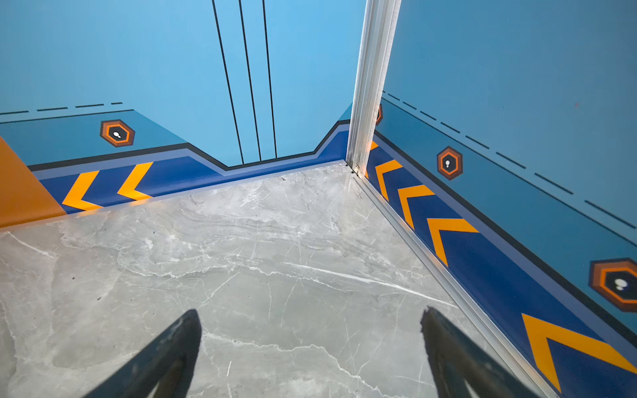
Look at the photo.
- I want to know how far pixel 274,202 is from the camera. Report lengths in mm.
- 417 millimetres
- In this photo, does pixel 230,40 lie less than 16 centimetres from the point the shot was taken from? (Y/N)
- N
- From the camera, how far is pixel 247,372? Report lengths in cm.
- 22.9 centimetres
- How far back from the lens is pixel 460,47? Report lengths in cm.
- 29.1 centimetres
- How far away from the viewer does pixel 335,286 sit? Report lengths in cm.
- 30.0 centimetres
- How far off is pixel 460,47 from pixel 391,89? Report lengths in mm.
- 138 millimetres
